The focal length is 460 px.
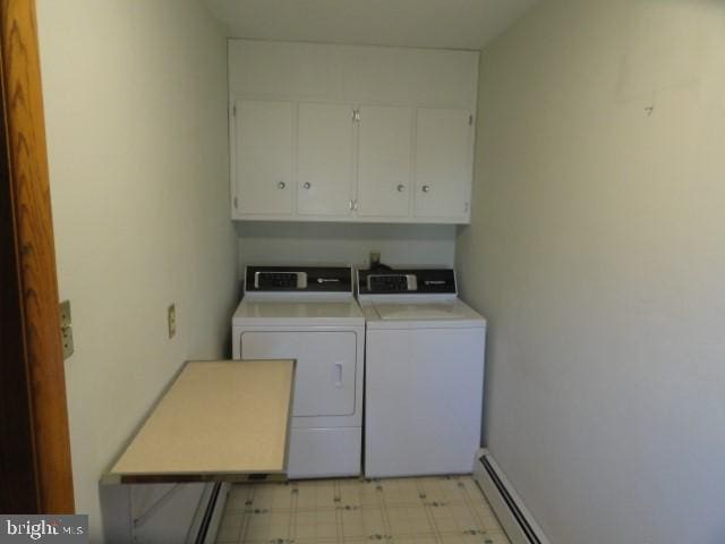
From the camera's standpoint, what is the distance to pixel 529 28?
2.09 meters

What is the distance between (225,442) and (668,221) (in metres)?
1.33

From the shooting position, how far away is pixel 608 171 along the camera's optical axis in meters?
1.52

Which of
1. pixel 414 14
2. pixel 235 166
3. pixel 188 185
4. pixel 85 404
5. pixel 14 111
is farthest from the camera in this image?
pixel 235 166

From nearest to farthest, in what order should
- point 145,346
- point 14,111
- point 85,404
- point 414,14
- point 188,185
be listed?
point 14,111 → point 85,404 → point 145,346 → point 188,185 → point 414,14

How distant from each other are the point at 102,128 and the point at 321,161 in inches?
64.7

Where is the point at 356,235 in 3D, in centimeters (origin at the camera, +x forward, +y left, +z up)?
(308, 4, 25)

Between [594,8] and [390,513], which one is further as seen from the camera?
[390,513]

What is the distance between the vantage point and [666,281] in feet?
4.18

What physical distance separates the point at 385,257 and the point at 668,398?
2019 millimetres

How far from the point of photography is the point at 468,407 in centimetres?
252

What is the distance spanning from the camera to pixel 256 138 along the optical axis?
2619 mm

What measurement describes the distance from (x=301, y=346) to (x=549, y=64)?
170 centimetres

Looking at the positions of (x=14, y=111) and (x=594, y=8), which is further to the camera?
(x=594, y=8)

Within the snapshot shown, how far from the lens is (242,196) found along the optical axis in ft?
8.72

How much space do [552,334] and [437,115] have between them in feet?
4.82

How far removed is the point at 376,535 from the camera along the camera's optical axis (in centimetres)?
213

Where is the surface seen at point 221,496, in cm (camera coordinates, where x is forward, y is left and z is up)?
(223, 68, -109)

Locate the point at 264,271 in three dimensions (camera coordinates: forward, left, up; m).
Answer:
(2.87, 0.61, 0.00)

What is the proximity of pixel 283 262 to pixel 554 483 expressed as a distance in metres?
1.98

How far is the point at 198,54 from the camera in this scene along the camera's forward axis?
1976 millimetres

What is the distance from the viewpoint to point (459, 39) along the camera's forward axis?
2.49 metres

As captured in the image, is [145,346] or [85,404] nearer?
[85,404]
